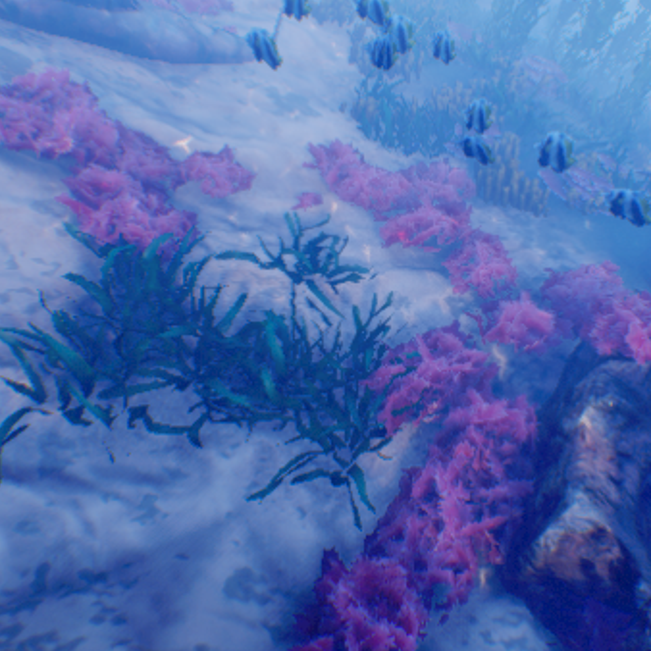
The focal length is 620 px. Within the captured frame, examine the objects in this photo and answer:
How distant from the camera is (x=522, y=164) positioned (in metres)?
13.3

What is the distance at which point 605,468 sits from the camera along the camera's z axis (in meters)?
5.86

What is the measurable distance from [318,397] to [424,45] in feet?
38.7

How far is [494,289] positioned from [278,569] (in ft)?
16.9

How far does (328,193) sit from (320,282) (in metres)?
2.37

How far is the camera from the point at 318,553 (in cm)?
617

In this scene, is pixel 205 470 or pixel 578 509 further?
pixel 205 470

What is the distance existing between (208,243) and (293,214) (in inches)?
67.1

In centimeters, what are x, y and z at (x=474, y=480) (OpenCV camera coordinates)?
(165, 166, 667)

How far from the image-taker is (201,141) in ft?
35.6

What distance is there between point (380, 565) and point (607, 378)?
321cm

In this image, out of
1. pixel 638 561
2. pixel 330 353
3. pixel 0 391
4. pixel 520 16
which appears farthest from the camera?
pixel 520 16

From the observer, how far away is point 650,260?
10.5 meters

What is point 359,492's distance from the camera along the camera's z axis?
246 inches

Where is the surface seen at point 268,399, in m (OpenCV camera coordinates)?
(-0.59, 0.81, 7.21)

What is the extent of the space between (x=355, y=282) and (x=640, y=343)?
4.06m

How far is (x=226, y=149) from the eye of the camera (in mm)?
10188

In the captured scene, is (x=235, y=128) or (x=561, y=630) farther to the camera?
(x=235, y=128)

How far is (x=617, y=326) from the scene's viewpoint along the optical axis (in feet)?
22.7

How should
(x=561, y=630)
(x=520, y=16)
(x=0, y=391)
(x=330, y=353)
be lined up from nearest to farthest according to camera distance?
(x=561, y=630) < (x=0, y=391) < (x=330, y=353) < (x=520, y=16)

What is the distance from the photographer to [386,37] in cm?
801

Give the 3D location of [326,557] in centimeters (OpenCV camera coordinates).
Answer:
(5, 215, 603)

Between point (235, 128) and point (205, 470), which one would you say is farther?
point (235, 128)
